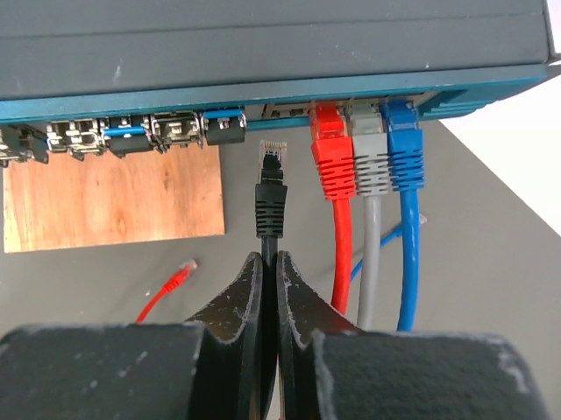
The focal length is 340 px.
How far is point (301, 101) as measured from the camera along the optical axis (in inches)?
4.17

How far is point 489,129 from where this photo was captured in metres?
0.454

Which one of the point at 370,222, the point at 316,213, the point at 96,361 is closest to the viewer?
the point at 96,361

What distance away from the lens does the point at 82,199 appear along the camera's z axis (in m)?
0.361

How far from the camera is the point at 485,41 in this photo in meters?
0.110

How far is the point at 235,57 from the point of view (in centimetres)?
9.8

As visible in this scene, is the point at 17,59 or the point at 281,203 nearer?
the point at 17,59

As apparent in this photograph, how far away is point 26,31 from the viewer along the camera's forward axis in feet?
0.295

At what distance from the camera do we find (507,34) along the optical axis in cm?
11.1

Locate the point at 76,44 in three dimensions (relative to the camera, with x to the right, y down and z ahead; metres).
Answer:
(-0.055, -0.046, 0.092)

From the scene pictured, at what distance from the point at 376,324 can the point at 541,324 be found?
231 mm

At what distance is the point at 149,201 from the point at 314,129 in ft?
0.952

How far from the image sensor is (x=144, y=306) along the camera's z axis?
14.58 inches

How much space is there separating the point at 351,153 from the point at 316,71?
34 millimetres

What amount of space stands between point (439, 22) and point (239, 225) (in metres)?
0.312

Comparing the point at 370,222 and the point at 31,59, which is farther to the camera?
the point at 370,222

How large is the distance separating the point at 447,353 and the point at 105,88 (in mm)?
99

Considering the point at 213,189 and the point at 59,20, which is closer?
the point at 59,20

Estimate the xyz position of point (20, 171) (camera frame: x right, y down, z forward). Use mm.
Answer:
(-271, -43, 354)

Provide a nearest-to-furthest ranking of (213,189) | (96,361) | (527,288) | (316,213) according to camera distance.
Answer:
1. (96,361)
2. (213,189)
3. (316,213)
4. (527,288)

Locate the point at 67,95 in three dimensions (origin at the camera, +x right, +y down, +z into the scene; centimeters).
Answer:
(-5.8, -3.2, 9.2)

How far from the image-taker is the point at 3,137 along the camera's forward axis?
0.320ft
